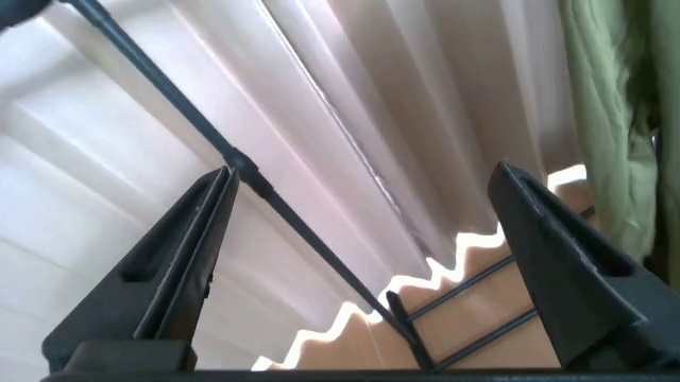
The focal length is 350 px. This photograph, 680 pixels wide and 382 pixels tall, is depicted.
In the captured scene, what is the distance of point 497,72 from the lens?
0.71 metres

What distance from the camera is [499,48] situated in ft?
2.22

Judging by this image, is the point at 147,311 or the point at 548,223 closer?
the point at 147,311

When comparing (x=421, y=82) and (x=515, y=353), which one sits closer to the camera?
(x=421, y=82)

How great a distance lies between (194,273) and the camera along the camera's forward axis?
109 millimetres

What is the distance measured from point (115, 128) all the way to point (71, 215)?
9.58 inches

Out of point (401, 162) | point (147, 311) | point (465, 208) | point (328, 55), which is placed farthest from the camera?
point (465, 208)

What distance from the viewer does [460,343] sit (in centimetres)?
102.9

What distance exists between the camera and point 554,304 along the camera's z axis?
4.55 inches

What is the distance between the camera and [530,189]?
0.14 meters

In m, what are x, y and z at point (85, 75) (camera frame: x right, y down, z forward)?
(-0.420, -0.195, 0.584)

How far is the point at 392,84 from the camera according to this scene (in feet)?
2.42

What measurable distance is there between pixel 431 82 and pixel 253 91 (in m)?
0.37

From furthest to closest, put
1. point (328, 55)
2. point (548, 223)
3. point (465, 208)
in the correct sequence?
1. point (465, 208)
2. point (328, 55)
3. point (548, 223)

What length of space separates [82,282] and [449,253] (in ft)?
3.33

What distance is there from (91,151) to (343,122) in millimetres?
477

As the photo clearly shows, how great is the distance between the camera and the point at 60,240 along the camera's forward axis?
2.456ft

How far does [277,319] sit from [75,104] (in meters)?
0.85

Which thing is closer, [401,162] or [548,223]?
[548,223]

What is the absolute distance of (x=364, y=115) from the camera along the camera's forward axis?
0.71m

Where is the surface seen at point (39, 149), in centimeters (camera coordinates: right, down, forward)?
(-54.2, -7.8, 63.8)

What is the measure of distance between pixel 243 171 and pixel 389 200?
0.48 meters

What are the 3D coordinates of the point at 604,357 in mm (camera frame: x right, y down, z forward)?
(74, 46, 95)
